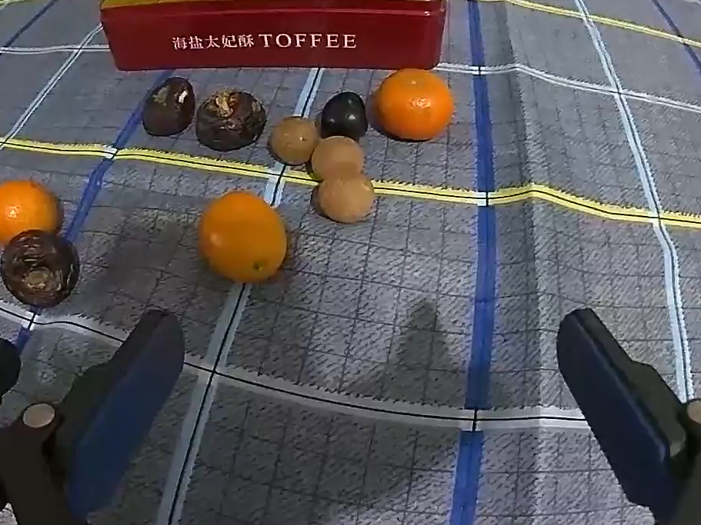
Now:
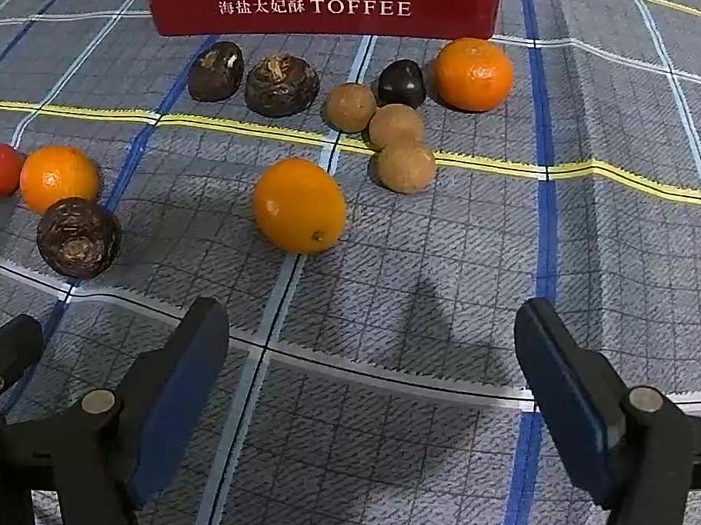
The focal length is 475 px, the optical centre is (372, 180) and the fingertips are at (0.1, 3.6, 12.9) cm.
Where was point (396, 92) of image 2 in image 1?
[338, 124]
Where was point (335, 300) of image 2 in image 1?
[279, 326]
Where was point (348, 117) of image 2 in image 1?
[291, 150]
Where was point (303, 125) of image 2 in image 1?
[250, 158]
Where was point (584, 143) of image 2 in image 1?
[524, 167]
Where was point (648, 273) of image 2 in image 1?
[589, 292]
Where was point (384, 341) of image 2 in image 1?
[325, 365]
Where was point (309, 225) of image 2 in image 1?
[251, 255]
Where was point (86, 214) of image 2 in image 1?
[45, 246]
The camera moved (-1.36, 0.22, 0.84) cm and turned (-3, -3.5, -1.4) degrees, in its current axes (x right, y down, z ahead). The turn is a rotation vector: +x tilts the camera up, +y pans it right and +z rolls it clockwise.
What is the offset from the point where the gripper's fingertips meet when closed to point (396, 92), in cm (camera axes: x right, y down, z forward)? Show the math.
Same point in image 1: (338, 124)
Lens distortion: small
Without the rotation = (338, 124) rotated by (3, 3.5, 1.4) degrees = (369, 98)
Parallax in x = 369 - 396 = -27 px
Pixels from centre = 369 - 372 = -3 px
Depth = (focal length · move right - pixels from centre · move ahead) / parallax = (475 · (-1.36) - (-3) · 0.84) / (-27) = (-646 - (-2.52)) / (-27) = -643.48 / (-27) = 23.8 cm
Right of the camera = (x - centre x) · depth / focal length = (396 - 372) · 23.8 / 475 = 1.2 cm
Down from the camera = (y - centre y) · depth / focal length = (92 - 180) · 23.8 / 475 = -4.4 cm
From the fingertips = (right, down, depth) - fingertips = (1.2, -4.4, 23.8) - (0.1, 3.6, 12.9) = (1.1, -8.0, 10.9) cm
Between the fingers? no
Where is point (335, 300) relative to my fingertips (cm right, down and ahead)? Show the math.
Same point in image 1: (279, 326)
Lens distortion: too large to triangulate
Depth ≈ 18.2 cm
Right of the camera = (x - centre x) · depth / focal length = (335 - 372) · 18.2 / 475 = -1.4 cm
Down from the camera = (y - centre y) · depth / focal length = (300 - 180) · 18.2 / 475 = 4.6 cm
From the fingertips = (right, down, depth) - fingertips = (-1.4, 4.6, 18.2) - (0.1, 3.6, 12.9) = (-1.5, 1.0, 5.3) cm
Between the fingers? no
